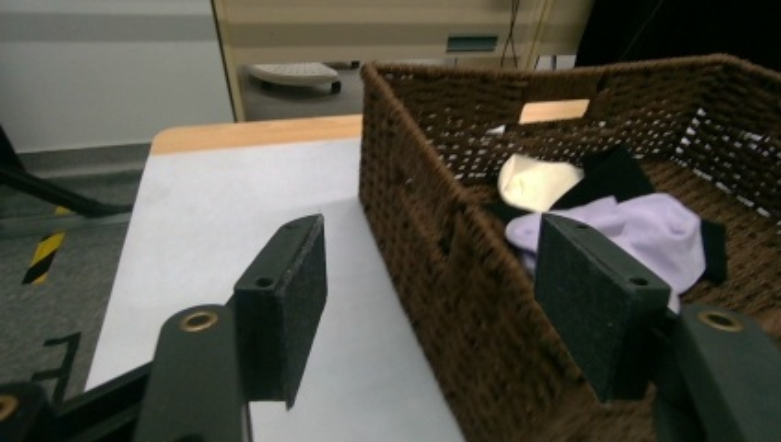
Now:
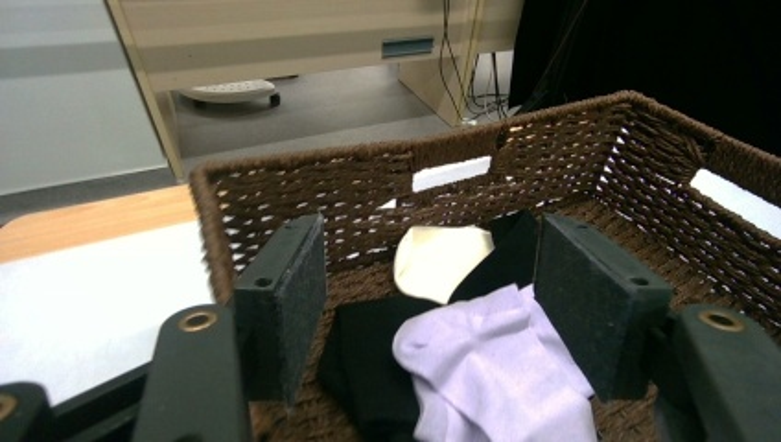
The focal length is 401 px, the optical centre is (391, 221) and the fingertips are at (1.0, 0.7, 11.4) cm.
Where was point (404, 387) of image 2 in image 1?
[516, 260]
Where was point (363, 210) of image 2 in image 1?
[478, 131]
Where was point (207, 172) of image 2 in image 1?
[376, 68]
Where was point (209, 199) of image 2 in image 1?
[385, 85]
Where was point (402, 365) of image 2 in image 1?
[515, 244]
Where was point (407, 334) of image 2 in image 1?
[519, 224]
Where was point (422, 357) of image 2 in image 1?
[532, 239]
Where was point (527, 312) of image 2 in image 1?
[624, 218]
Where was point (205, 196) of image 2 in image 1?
[382, 83]
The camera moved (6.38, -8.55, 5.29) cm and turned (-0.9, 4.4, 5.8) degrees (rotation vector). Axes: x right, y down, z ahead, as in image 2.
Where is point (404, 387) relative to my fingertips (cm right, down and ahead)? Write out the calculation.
Match in image 1: (516, 260)
Lens distortion: small
Without the rotation = (516, 260) rotated by (0.9, -4.4, -5.8) degrees = (486, 242)
Disparity in y = 242 − 387 = -145 px
Pixels from centre = 242 − 221 = 21 px
Depth = (focal length × move down − pixels from centre × move ahead) / disparity = (401 × (-8.55) − 21 × 5.29) / (-145) = (-3428.55 − 111.09) / (-145) = -3539.64 / (-145) = 24.4 cm
Right of the camera = (x − centre x) × depth / focal length = (404 − 391) × 24.4 / 401 = 0.8 cm
Down from the camera = (y − centre y) × depth / focal length = (387 − 221) × 24.4 / 401 = 10.1 cm
Offset = (right, down, depth) − fingertips = (0.8, 10.1, 24.4) − (1.0, 0.7, 11.4) = (-0.2, 9.4, 13.0) cm
Between the fingers? no
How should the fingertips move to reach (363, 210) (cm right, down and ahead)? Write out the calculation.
Match in image 1: (478, 131)
Lens distortion: small
Without the rotation = (478, 131) rotated by (0.9, -4.4, -5.8) degrees = (437, 119)
Disparity in y = 119 − 210 = -91 px
Pixels from centre = 119 − 221 = -102 px
Depth = (focal length × move down − pixels from centre × move ahead) / disparity = (401 × (-8.55) − (-102) × 5.29) / (-91) = (-3428.55 − (-539.58)) / (-91) = -2888.97 / (-91) = 31.7 cm
Right of the camera = (x − centre x) × depth / focal length = (363 − 391) × 31.7 / 401 = -2.2 cm
Down from the camera = (y − centre y) × depth / focal length = (210 − 221) × 31.7 / 401 = -0.9 cm
Offset = (right, down, depth) − fingertips = (-2.2, -0.9, 31.7) − (1.0, 0.7, 11.4) = (-3.2, -1.6, 20.3) cm
Between the fingers? no
